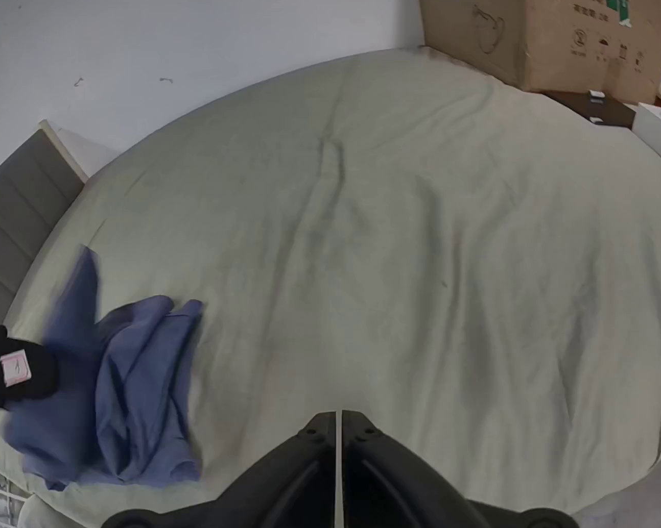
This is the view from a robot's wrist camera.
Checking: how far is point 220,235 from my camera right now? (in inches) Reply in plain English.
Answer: 12.8 inches.
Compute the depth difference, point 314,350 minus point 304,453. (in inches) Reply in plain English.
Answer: Just about 5.4 inches.
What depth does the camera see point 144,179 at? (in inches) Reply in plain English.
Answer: That's 22.4 inches.
